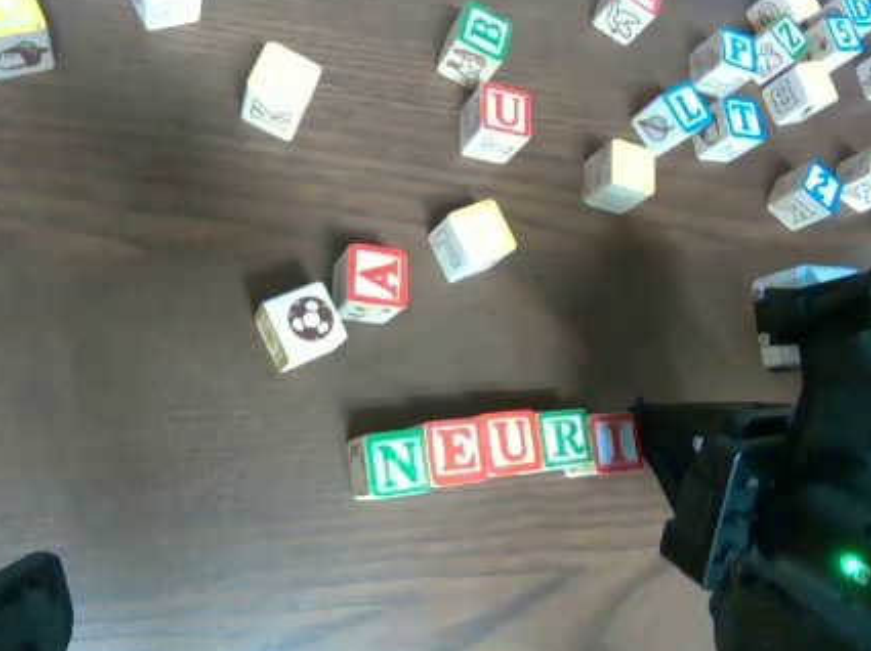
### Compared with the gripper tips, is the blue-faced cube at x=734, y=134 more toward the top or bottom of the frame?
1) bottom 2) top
2) top

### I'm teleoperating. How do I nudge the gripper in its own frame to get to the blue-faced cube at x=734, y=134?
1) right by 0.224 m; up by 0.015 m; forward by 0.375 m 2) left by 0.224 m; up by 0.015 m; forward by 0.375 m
1) right by 0.224 m; up by 0.015 m; forward by 0.375 m

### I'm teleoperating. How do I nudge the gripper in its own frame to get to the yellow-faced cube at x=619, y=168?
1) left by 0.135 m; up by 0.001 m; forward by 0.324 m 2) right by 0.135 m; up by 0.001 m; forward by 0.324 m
2) right by 0.135 m; up by 0.001 m; forward by 0.324 m

